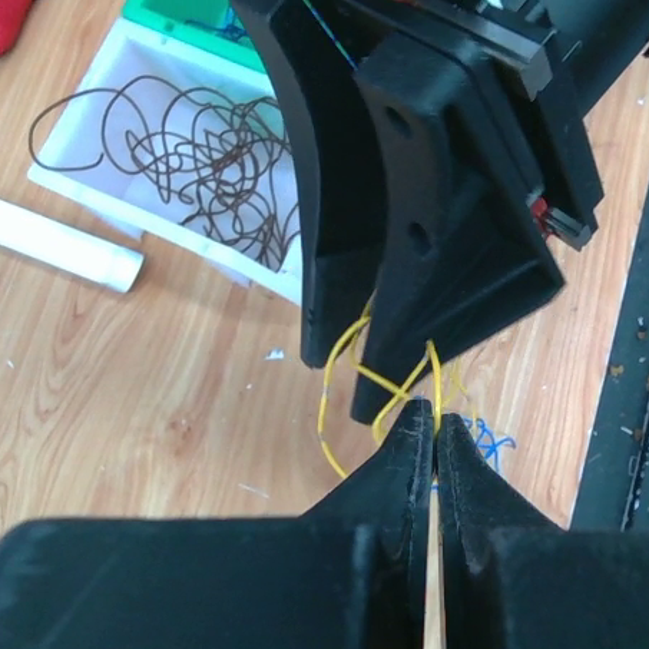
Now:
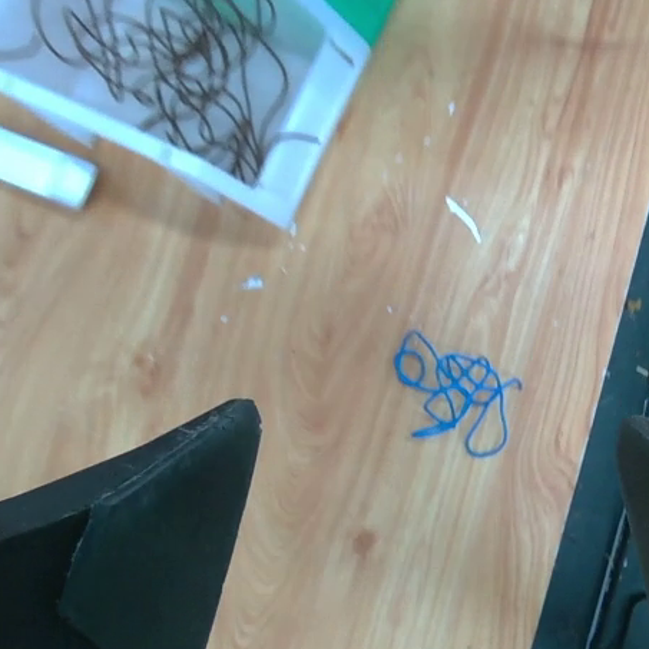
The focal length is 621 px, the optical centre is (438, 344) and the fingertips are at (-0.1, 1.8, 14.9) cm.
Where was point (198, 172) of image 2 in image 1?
[230, 260]
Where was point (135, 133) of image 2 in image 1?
[177, 228]
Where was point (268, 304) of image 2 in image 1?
[288, 373]
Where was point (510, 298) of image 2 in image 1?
[503, 366]
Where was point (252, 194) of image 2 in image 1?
[276, 278]
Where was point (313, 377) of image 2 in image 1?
[327, 438]
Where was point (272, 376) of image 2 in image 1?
[291, 437]
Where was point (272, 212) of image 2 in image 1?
[293, 294]
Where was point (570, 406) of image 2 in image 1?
[560, 463]
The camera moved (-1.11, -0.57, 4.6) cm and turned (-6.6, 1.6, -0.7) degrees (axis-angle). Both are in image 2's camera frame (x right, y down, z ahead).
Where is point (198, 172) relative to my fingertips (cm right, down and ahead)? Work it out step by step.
Same point in image 1: (230, 260)
Lens distortion: small, but the point shifts too little to triangulate reliably
Estimated depth: about 31.3 cm
Right of the camera = (x - centre x) * depth / focal length = (198 - 438) * 31.3 / 621 = -12.1 cm
Down from the camera = (y - centre y) * depth / focal length = (172 - 344) * 31.3 / 621 = -8.7 cm
Offset = (right, down, depth) - fingertips = (-12.1, -8.7, 31.3) - (-0.1, 1.8, 14.9) = (-12.0, -10.5, 16.4) cm
Between the fingers? no
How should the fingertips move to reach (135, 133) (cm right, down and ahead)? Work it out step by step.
Same point in image 1: (177, 228)
Lens distortion: small, but the point shifts too little to triangulate reliably
Estimated depth: about 31.0 cm
Right of the camera: about -15.3 cm
Down from the camera: about -10.6 cm
Offset = (right, down, depth) - fingertips = (-15.3, -10.6, 31.0) - (-0.1, 1.8, 14.9) = (-15.2, -12.4, 16.1) cm
Between the fingers? no
